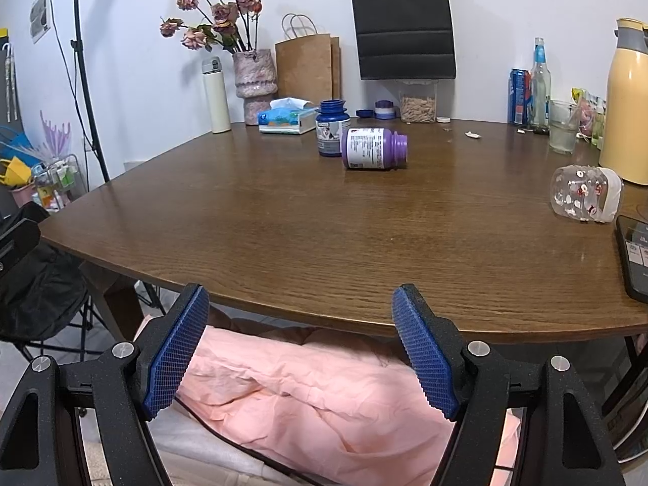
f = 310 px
Is it true or false that the cup lies on the side of the purple bottle at pixel x=365, y=146 opposite the right?
[A] false [B] true
Answer: A
Mirror the photo across its vertical centre line. From the blue bottle at pixel x=332, y=114, which way is the cup now, left or right?
[A] left [B] right
Answer: A
